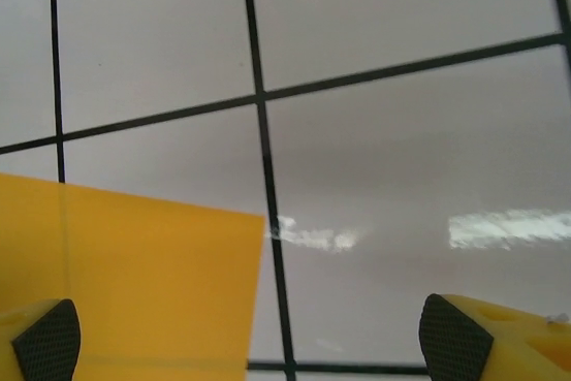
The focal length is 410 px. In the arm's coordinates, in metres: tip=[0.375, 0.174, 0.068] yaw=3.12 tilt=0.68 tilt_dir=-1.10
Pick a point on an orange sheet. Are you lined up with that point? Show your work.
Orange sheet: at (159, 275)
Where the gripper would land if lowered straight down: (305, 282)
Offset right in the image ≈ -0.061 m
Offset up in the image ≈ 0.001 m
Image right, in the arm's axes = (cos(yaw), sin(yaw)) = (cos(3.12), sin(3.12)) = (-1.000, 0.022)
Image up, in the arm's axes = (-sin(yaw), cos(yaw)) = (-0.022, -1.000)
Move = offset right * image right + offset up * image up = -0.061 * (-1.000, 0.022) + 0.001 * (-0.022, -1.000) = (0.061, -0.002) m
Target = tip + move = (0.375, 0.174) + (0.061, -0.002) = (0.436, 0.172) m
Distance to move = sqrt(0.061^2 + (-0.002)^2) = 0.061 m
Lined up (within 0.02 m)? 0.061 >= 0.02, so no
